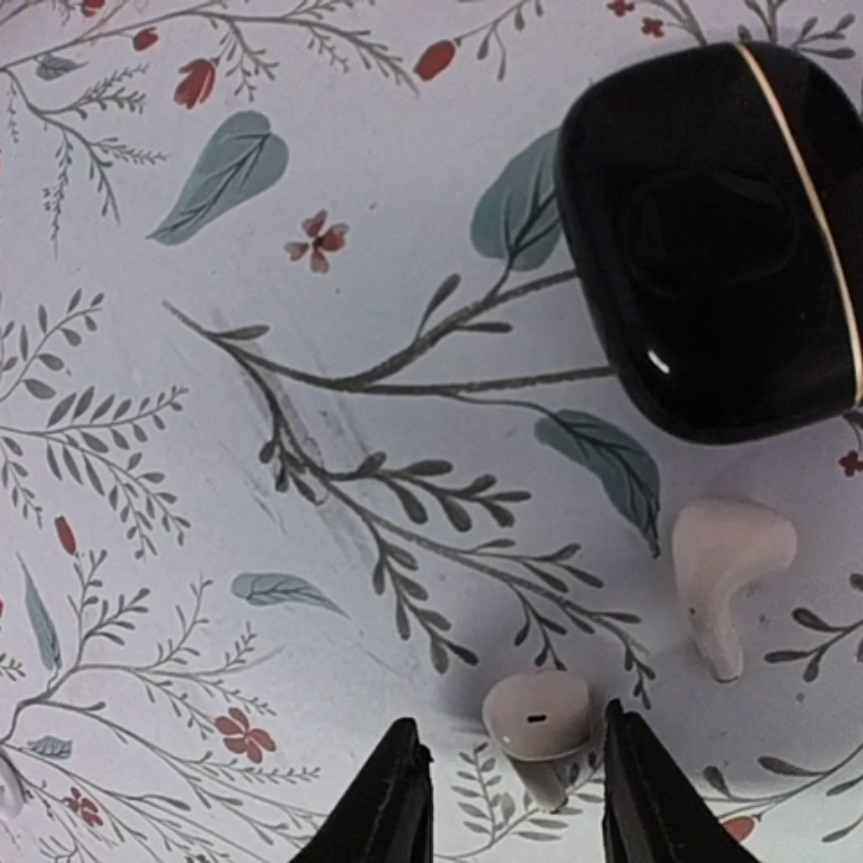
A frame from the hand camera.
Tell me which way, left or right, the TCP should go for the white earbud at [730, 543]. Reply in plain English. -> For alignment with the white earbud at [730, 543], the direction of travel is right.
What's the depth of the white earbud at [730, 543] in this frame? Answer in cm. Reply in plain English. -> In this image, the depth of the white earbud at [730, 543] is roughly 8.6 centimeters.
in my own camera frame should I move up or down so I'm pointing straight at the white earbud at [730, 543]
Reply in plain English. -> Judging by the wrist camera, the tool tip reaches alignment with the white earbud at [730, 543] by moving up.
